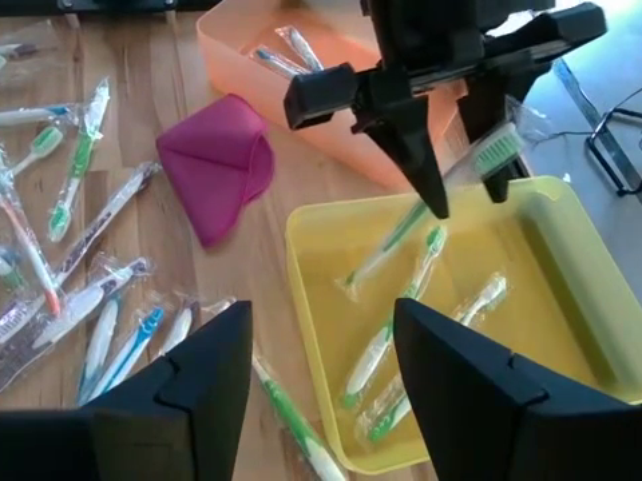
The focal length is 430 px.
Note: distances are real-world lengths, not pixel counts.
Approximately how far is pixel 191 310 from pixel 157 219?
91 millimetres

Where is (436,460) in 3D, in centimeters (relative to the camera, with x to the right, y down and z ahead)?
(2.2, 4.2, 8.5)

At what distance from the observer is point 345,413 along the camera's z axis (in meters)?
0.320

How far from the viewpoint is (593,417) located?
0.158ft

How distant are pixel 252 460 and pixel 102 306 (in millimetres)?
161

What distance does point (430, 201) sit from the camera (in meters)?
0.269

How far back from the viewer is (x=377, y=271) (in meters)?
0.387

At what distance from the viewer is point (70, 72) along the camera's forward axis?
0.424 metres

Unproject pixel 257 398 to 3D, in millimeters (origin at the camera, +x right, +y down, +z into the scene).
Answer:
(-47, 117, 316)

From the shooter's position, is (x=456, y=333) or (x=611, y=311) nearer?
(x=456, y=333)

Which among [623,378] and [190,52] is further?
[190,52]

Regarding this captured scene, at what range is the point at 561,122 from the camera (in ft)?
5.995

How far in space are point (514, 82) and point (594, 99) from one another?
2046 millimetres

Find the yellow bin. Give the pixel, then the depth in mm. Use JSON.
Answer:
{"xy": [609, 314], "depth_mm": 362}

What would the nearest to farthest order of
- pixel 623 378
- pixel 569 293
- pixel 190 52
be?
pixel 623 378 < pixel 569 293 < pixel 190 52

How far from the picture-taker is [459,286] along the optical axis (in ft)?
1.294

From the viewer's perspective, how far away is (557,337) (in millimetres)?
385

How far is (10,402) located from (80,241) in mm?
129
